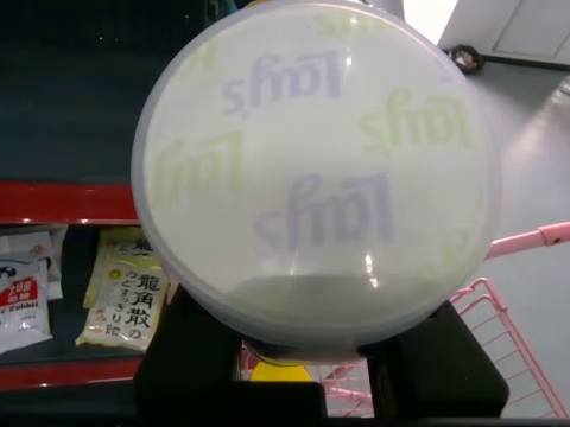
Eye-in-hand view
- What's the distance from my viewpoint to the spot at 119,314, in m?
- The spot at 119,314 sits about 0.675 meters away.
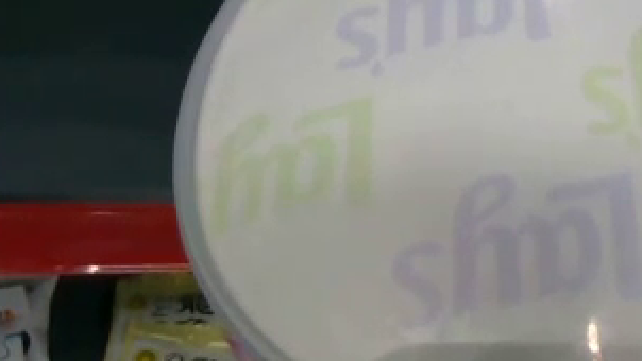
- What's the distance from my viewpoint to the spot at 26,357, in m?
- The spot at 26,357 sits about 0.739 meters away.
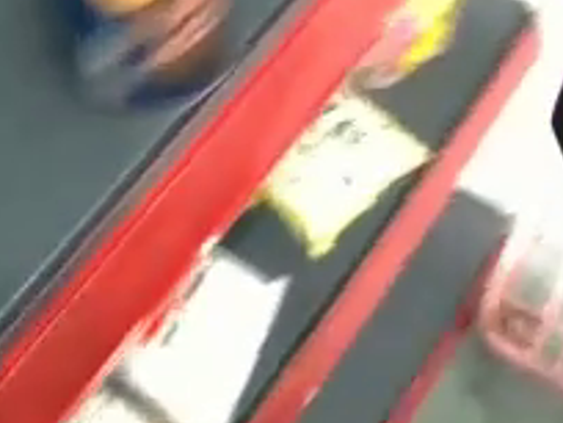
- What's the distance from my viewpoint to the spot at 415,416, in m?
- The spot at 415,416 sits about 1.175 meters away.
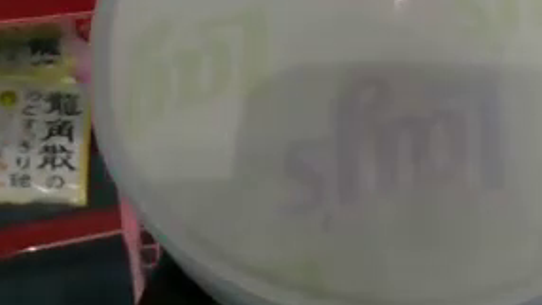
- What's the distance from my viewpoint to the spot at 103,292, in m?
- The spot at 103,292 sits about 1.079 meters away.
